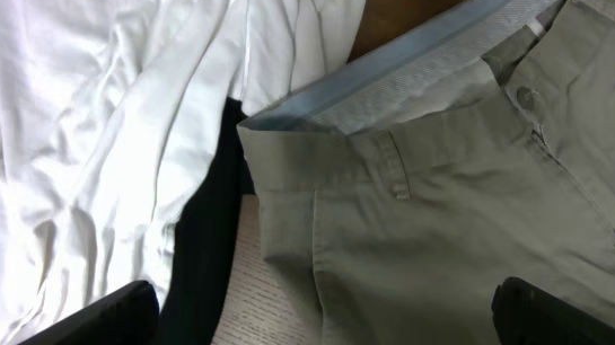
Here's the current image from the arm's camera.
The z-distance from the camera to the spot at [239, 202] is 10.7 in.
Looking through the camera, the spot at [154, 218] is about 10.4 in away.
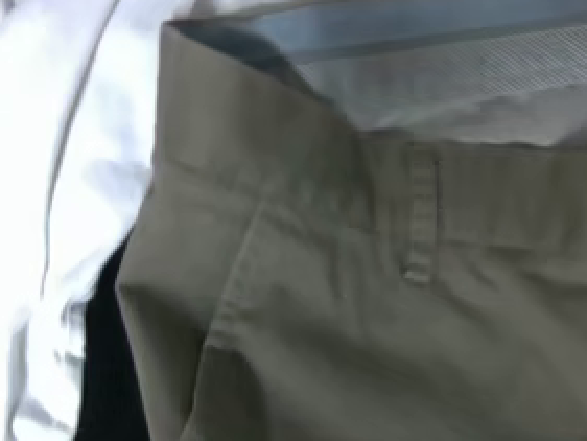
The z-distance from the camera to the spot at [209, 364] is 9.2 in.
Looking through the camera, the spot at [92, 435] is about 10.4 in away.
